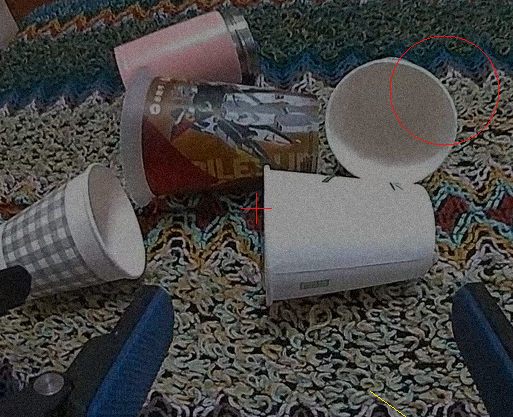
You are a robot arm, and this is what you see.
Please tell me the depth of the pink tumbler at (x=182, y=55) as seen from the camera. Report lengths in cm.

31.0 cm.

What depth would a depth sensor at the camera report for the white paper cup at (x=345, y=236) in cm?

20.5 cm.

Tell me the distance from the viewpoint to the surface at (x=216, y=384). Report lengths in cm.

23.4 cm.

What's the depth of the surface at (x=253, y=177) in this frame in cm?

26.3 cm.

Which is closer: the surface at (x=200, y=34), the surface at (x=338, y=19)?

The surface at (x=200, y=34).

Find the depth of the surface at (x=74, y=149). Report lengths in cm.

35.2 cm.

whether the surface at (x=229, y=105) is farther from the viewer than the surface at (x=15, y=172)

No.

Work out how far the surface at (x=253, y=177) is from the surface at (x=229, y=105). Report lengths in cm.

4.4 cm.

